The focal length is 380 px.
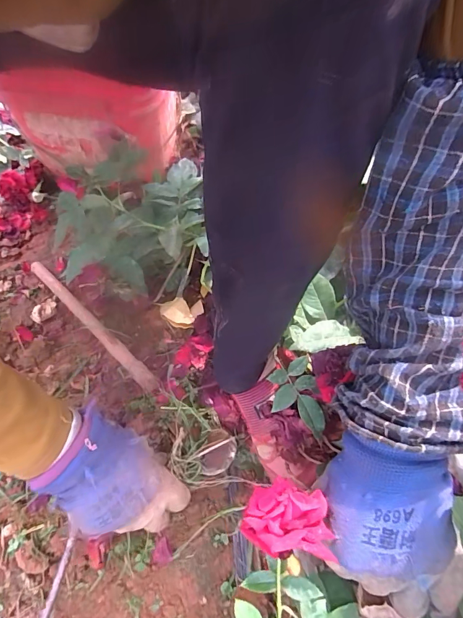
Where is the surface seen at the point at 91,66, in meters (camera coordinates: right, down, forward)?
(-0.165, -0.285, 0.448)

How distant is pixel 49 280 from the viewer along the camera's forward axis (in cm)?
56.1

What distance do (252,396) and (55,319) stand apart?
32.1 centimetres

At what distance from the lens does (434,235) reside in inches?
8.66

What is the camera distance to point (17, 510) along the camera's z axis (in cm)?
39.8

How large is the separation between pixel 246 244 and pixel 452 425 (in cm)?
17.3

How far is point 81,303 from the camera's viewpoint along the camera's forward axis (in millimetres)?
539

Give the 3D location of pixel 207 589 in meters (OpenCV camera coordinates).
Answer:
(-0.024, 0.270, 0.367)

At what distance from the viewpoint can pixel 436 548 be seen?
0.783ft

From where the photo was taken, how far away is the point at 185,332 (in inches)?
19.75

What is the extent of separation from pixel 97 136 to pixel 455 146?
518 millimetres

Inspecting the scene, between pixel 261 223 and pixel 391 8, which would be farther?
pixel 261 223

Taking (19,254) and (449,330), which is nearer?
(449,330)

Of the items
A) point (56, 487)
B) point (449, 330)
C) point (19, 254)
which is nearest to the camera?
point (449, 330)

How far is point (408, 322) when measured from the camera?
23.6cm

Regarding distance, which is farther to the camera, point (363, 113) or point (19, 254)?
point (19, 254)

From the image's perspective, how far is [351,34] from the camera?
0.15m

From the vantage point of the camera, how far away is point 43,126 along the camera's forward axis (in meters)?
0.55

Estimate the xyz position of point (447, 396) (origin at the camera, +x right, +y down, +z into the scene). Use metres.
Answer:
(0.132, 0.054, 0.233)

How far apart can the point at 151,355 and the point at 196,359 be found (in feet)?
0.20

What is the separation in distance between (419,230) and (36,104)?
1.707 feet

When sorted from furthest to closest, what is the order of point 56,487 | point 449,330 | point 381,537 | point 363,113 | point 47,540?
point 47,540 → point 56,487 → point 381,537 → point 449,330 → point 363,113

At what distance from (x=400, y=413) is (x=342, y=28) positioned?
201mm
